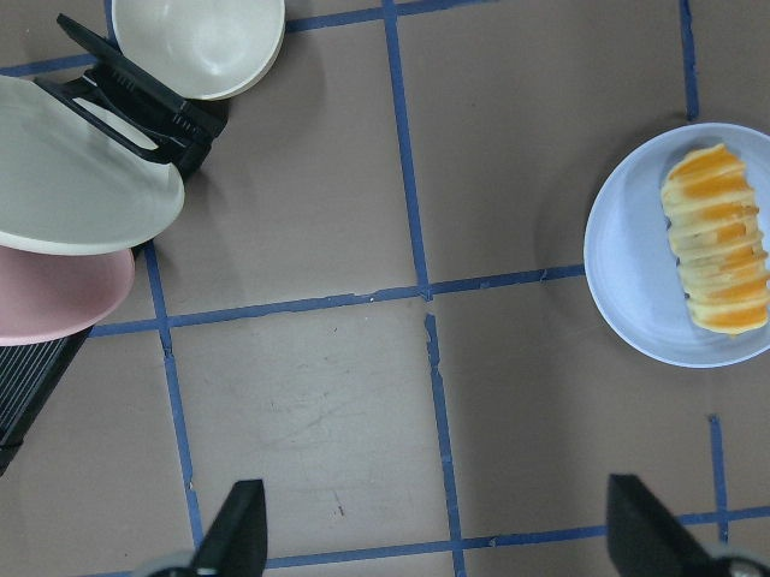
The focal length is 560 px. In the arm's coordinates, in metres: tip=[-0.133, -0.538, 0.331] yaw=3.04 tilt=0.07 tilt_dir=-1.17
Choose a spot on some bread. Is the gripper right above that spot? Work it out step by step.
Bread: at (706, 195)
Where the gripper would land: (418, 336)
Error right in the picture ≈ 0.223 m
Error up in the picture ≈ 0.114 m
Picture right, in the arm's axes = (cos(yaw), sin(yaw)) = (cos(3.04), sin(3.04)) = (-0.995, 0.101)
Picture up, in the arm's axes = (-sin(yaw), cos(yaw)) = (-0.101, -0.995)
Move = error right * picture right + error up * picture up = 0.223 * (-0.995, 0.101) + 0.114 * (-0.101, -0.995) = (-0.233, -0.091) m
Target = tip + move = (-0.133, -0.538) + (-0.233, -0.091) = (-0.366, -0.629) m
Length of the move = sqrt((-0.233)^2 + (-0.091)^2) = 0.250 m
Lined up (within 0.02 m)? 0.250 >= 0.02, so no
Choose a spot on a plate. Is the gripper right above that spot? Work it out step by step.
Plate: at (638, 293)
Where the gripper would land: (418, 336)
Error right in the picture ≈ 0.188 m
Error up in the picture ≈ 0.035 m
Picture right, in the arm's axes = (cos(yaw), sin(yaw)) = (cos(3.04), sin(3.04)) = (-0.995, 0.101)
Picture up, in the arm's axes = (-sin(yaw), cos(yaw)) = (-0.101, -0.995)
Move = error right * picture right + error up * picture up = 0.188 * (-0.995, 0.101) + 0.035 * (-0.101, -0.995) = (-0.191, -0.016) m
Target = tip + move = (-0.133, -0.538) + (-0.191, -0.016) = (-0.324, -0.554) m
Length of the move = sqrt((-0.191)^2 + (-0.016)^2) = 0.192 m
Lined up (within 0.02 m)? 0.192 >= 0.02, so no
